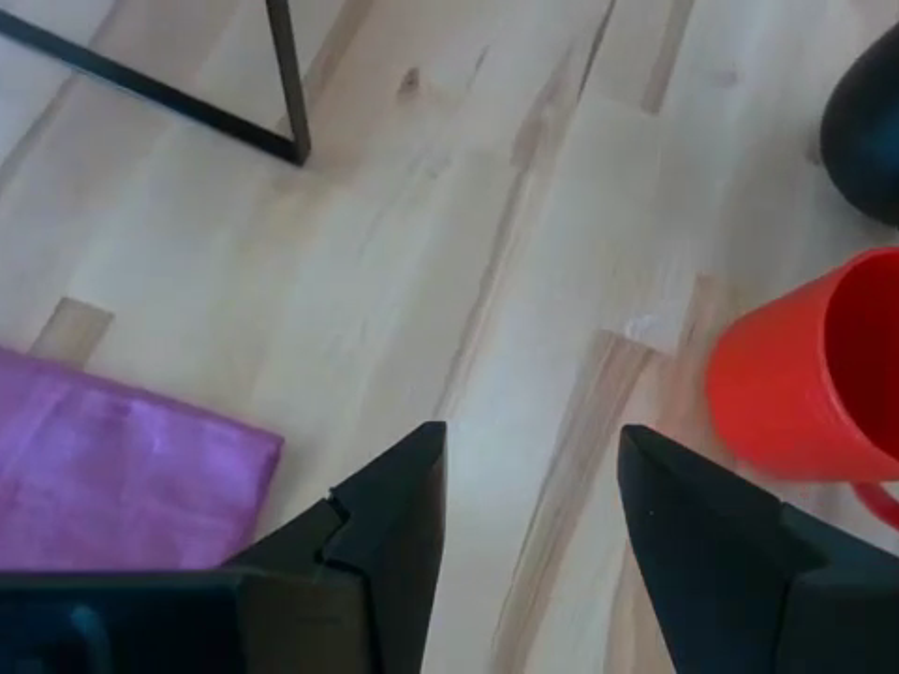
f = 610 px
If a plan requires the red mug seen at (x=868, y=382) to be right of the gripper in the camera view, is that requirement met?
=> Yes
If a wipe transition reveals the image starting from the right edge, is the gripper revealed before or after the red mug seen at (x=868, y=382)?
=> After
